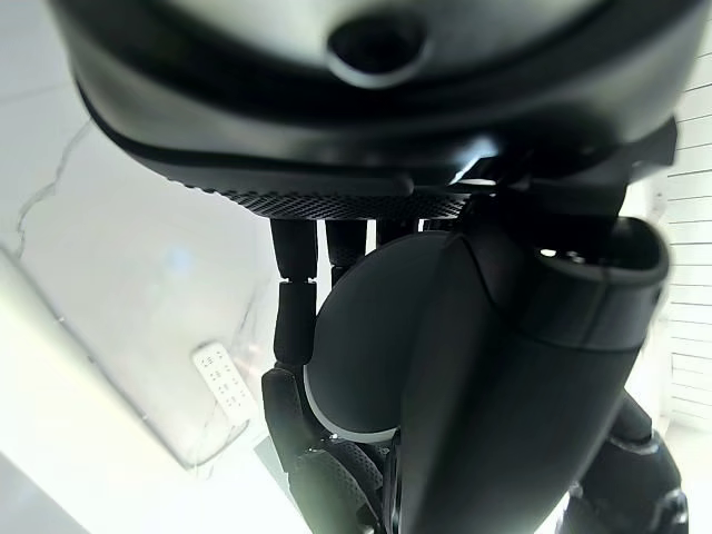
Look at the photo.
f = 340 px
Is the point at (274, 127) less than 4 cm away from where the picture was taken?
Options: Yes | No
No
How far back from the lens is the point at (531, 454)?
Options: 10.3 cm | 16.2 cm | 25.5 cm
10.3 cm
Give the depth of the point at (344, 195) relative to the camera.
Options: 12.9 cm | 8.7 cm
8.7 cm
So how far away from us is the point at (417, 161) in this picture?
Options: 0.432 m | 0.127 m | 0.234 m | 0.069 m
0.069 m
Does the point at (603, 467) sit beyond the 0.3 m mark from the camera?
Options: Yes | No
No
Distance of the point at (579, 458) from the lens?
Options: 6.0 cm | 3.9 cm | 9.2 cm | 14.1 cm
9.2 cm
